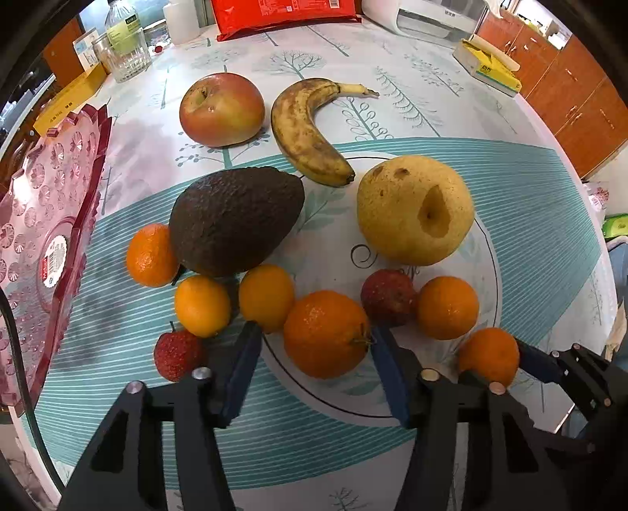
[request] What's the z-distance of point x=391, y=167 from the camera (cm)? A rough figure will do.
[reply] It's about 11 centimeters away.
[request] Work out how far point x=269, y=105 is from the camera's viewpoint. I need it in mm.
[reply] 194 millimeters or so.
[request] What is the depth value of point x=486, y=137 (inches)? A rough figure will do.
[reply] That's 8 inches.
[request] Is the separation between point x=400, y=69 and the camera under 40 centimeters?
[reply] yes
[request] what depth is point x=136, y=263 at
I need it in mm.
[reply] Approximately 113 millimeters.
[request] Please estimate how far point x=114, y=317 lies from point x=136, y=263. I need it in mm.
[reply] About 61 millimeters apart.
